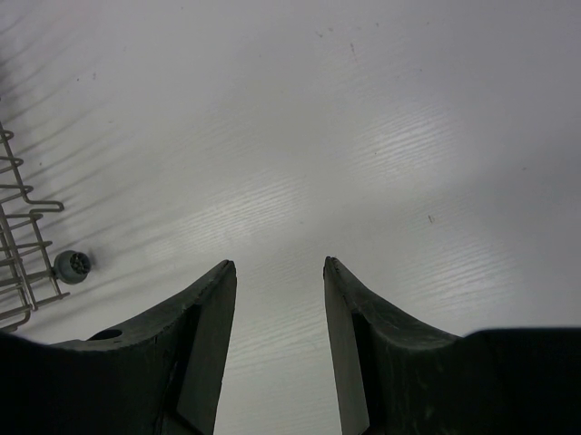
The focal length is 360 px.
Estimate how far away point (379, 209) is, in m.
0.324
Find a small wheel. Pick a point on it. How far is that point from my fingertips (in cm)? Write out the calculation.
Where the fingertips would meet: at (279, 266), depth: about 14.9 cm
Small wheel: at (71, 267), depth: about 35.5 cm
Forward = object depth - fingertip depth = 35.5 - 14.9 = 20.6 cm
Right of the fingertips: about -21.6 cm
Down from the fingertips: about 2.9 cm
Total distance = sqrt(forward^2 + right^2 + down^2) = sqrt(20.6^2 + (-21.6)^2 + 2.9^2) = 30.0 cm
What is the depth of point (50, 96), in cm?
38.5
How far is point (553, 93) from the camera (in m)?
0.288
